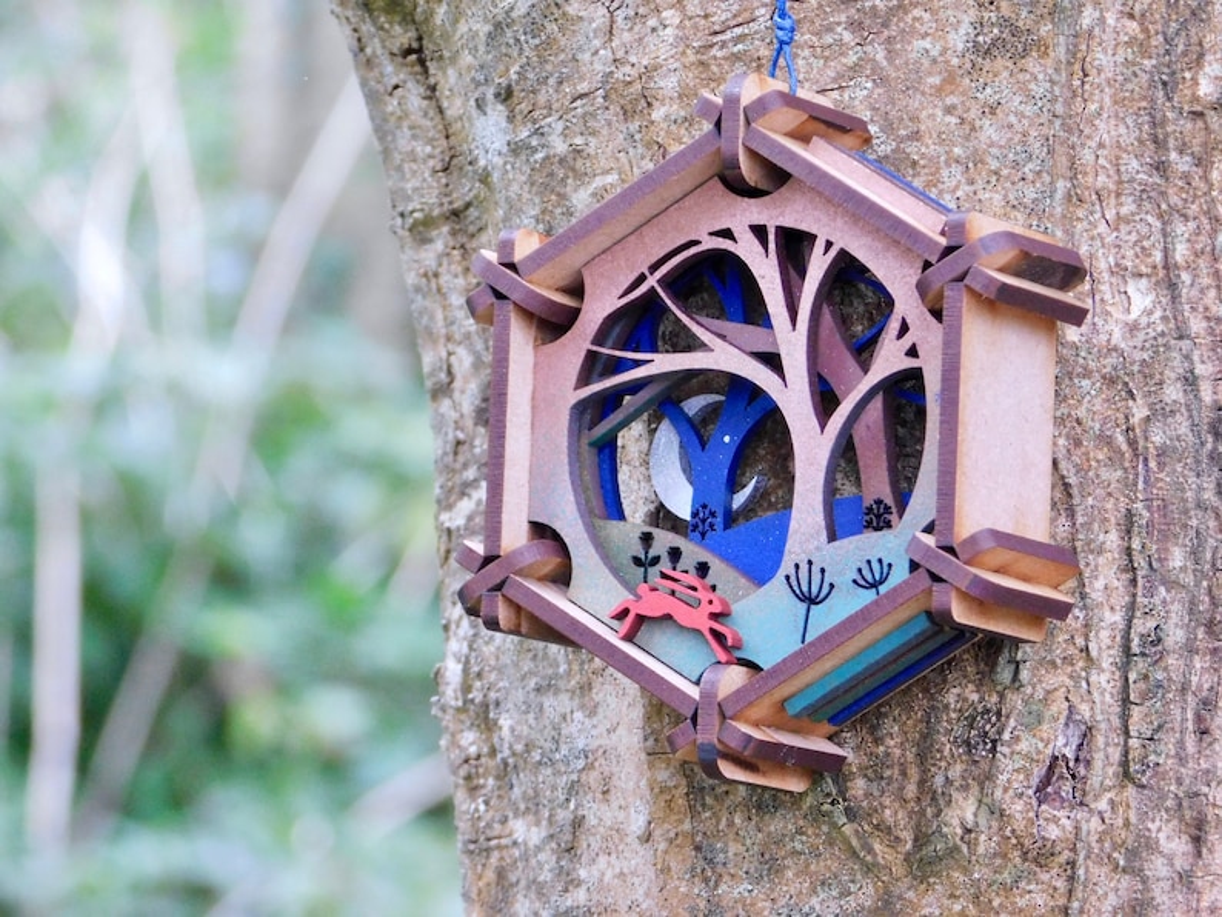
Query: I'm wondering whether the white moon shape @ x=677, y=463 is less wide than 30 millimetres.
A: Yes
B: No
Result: A
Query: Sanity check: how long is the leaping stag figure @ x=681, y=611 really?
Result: 18 millimetres
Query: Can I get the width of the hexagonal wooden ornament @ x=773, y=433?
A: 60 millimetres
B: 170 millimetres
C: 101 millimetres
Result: C
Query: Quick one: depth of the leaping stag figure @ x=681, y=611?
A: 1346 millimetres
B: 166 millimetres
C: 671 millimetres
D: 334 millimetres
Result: D
